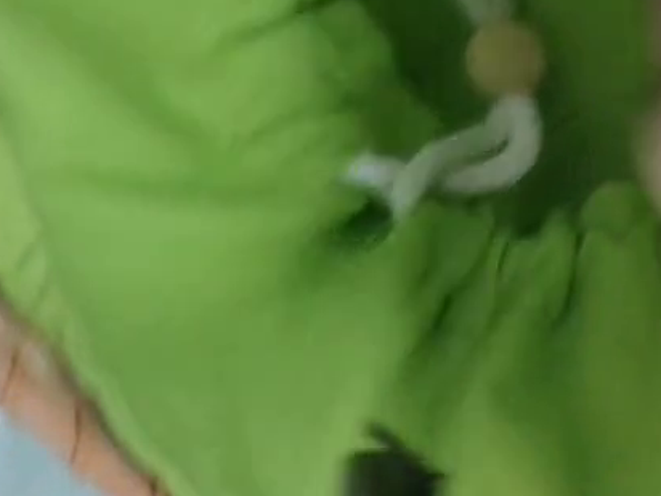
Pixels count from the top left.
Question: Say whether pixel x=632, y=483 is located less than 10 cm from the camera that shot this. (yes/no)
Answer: no

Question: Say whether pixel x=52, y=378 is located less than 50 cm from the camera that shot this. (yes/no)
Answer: yes

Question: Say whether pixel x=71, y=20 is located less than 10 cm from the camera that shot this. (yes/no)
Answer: no

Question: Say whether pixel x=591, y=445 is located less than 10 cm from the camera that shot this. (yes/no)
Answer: no

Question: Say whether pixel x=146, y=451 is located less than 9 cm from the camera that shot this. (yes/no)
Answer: no

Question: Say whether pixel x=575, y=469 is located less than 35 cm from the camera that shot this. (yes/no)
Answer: yes

